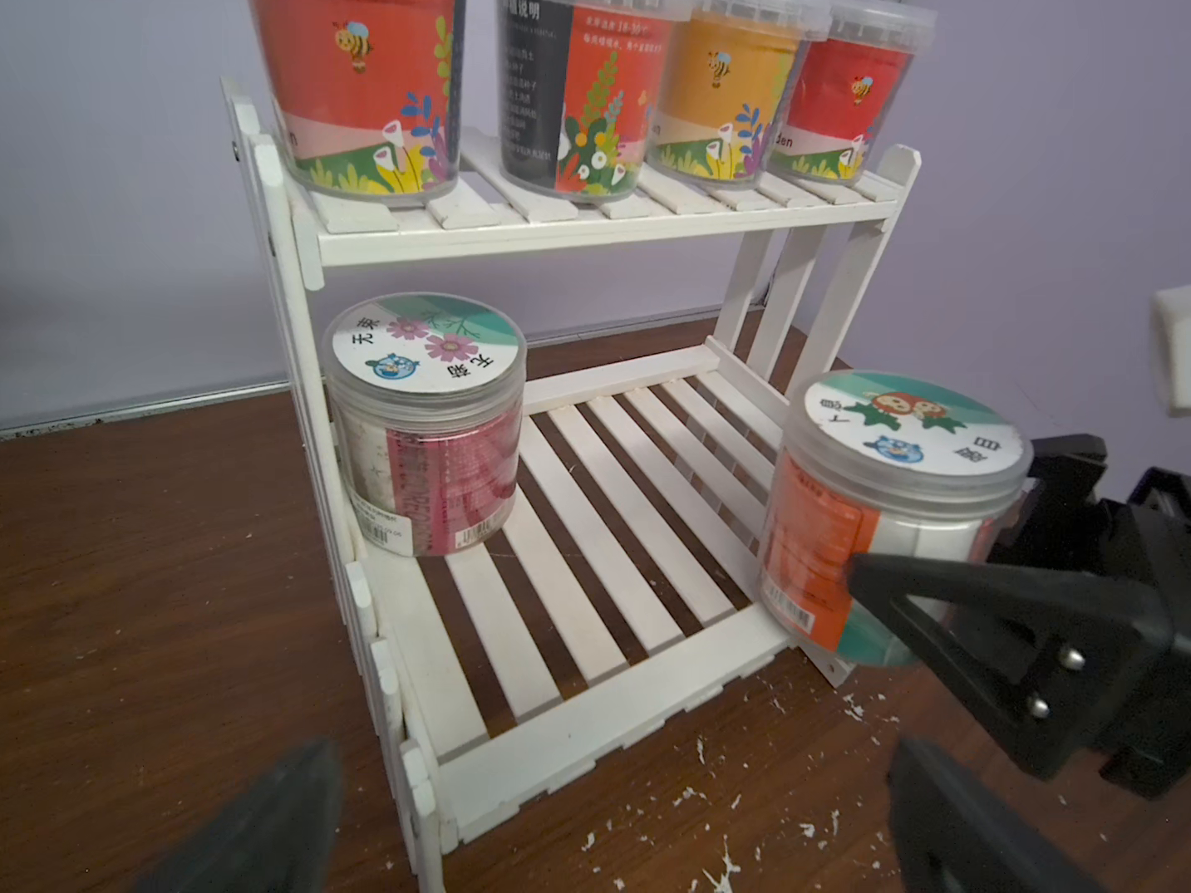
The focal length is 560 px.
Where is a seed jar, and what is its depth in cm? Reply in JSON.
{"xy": [892, 499], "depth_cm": 19.2}
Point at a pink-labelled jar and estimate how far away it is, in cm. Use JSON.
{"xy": [427, 432], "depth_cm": 22.0}
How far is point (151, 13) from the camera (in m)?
0.400
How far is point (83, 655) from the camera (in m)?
0.333
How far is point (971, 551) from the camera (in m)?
0.196
